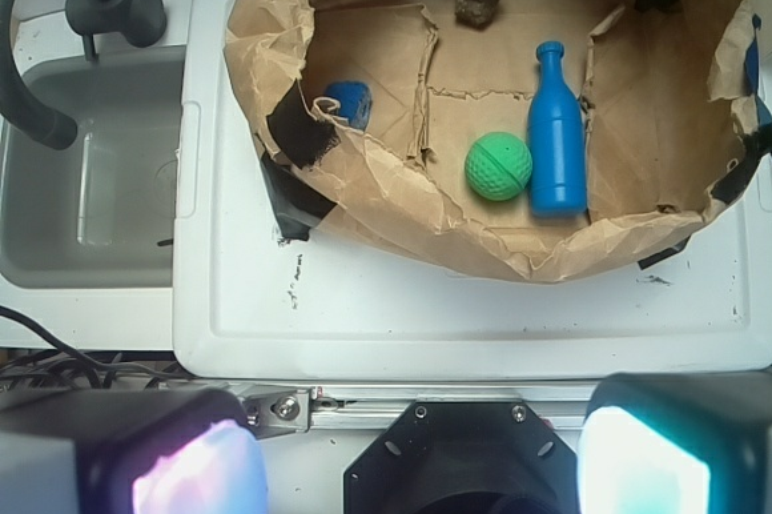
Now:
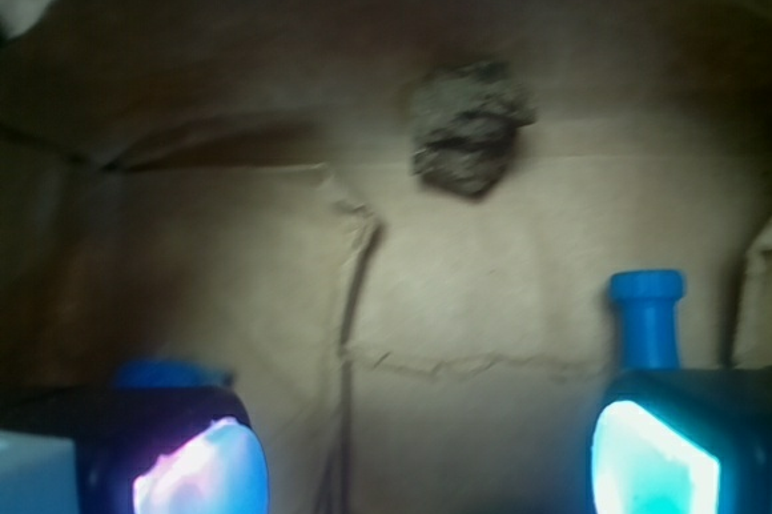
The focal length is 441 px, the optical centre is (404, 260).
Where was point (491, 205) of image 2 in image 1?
[487, 33]
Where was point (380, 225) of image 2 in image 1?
[439, 39]
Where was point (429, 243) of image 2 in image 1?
[461, 45]
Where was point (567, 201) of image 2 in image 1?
[520, 30]
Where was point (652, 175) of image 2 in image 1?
[555, 21]
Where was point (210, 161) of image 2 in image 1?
[357, 9]
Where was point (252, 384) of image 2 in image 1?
[381, 103]
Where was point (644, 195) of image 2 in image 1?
[552, 29]
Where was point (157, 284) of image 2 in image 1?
[331, 62]
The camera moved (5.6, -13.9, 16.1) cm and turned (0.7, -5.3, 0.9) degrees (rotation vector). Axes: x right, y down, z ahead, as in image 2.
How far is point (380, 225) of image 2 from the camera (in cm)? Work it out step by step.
Same point in image 1: (439, 39)
Lens distortion: small
Without the rotation = (439, 39) rotated by (-0.7, 5.3, -0.9) degrees = (477, 42)
Parallax in y = 42 - 225 = -183 px
Pixels from centre = 42 - 260 = -218 px
Depth = (focal length * move down - pixels from centre * move ahead) / parallax = (441 * (-13.9) - (-218) * 16.1) / (-183) = (-6129.9 - (-3509.8)) / (-183) = -2620.1 / (-183) = 14.3 cm
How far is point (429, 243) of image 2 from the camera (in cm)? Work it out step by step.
Same point in image 1: (461, 45)
Lens distortion: small
Without the rotation = (461, 45) rotated by (-0.7, 5.3, -0.9) degrees = (499, 47)
Parallax in y = 47 - 243 = -196 px
Pixels from centre = 47 - 260 = -213 px
Depth = (focal length * move down - pixels from centre * move ahead) / parallax = (441 * (-13.9) - (-213) * 16.1) / (-196) = (-6129.9 - (-3429.3)) / (-196) = -2700.6 / (-196) = 13.8 cm
